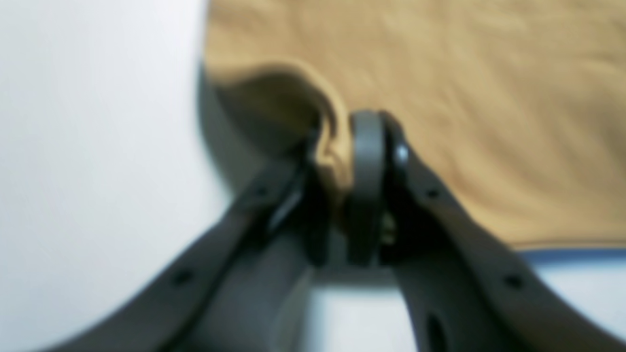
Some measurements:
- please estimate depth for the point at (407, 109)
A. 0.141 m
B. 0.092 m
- A.
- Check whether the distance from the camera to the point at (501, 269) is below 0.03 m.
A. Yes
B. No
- B.
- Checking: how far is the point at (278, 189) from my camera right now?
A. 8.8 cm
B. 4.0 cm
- A.
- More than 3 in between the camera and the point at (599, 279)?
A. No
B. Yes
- B.
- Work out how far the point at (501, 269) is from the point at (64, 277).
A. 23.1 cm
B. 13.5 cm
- B.
